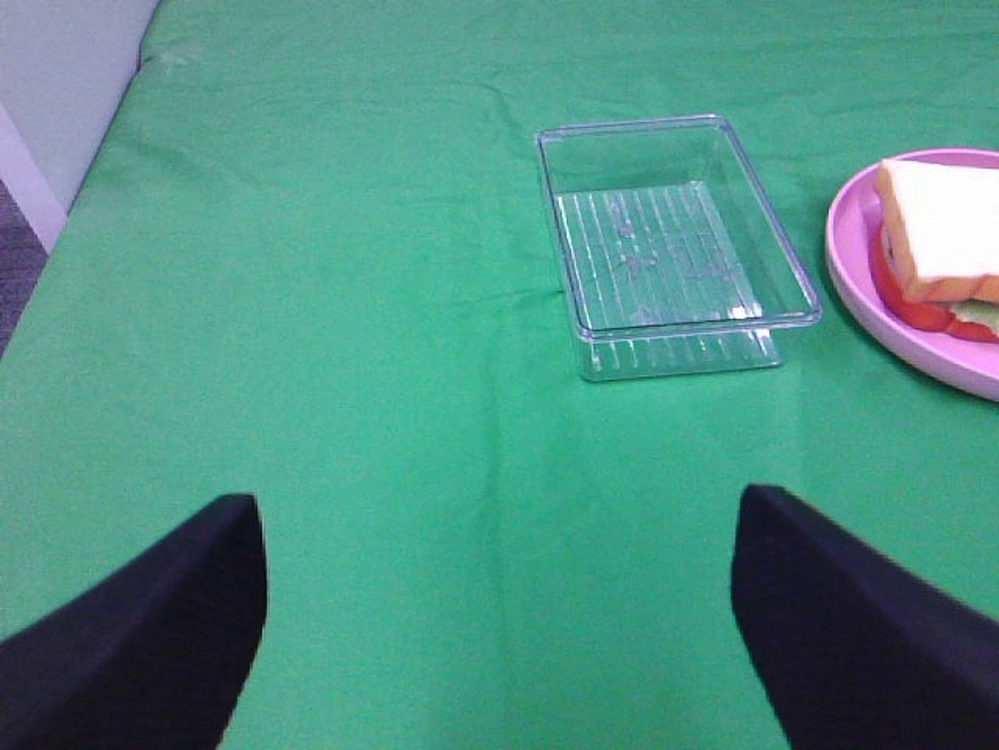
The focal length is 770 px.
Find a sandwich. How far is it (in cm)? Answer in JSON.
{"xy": [934, 250], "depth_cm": 43.9}
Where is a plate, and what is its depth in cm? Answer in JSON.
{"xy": [965, 366], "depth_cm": 41.6}
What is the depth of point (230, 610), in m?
0.105
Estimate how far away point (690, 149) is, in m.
0.546
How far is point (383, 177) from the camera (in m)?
0.575
